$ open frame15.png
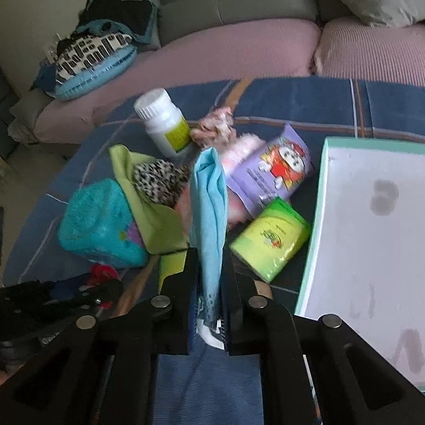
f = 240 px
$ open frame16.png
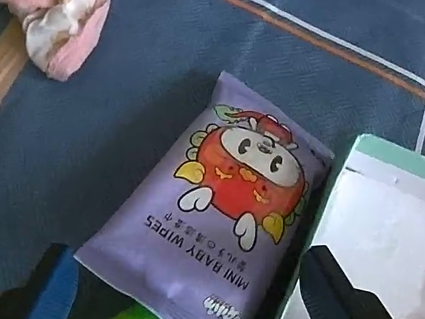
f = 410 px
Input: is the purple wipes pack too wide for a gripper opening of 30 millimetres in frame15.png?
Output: yes
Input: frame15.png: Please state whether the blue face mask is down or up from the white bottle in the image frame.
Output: down
